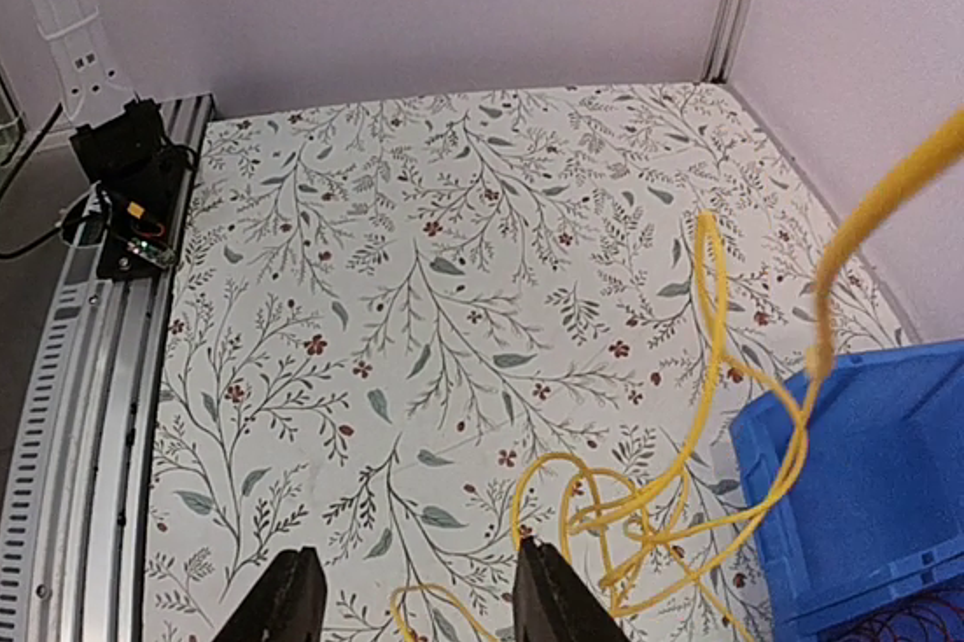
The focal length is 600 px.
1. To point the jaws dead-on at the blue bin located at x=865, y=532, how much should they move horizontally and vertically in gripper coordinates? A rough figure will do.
Right by 35 cm and down by 24 cm
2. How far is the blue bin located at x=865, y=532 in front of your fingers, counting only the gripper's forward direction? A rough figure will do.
Approx. 15 cm
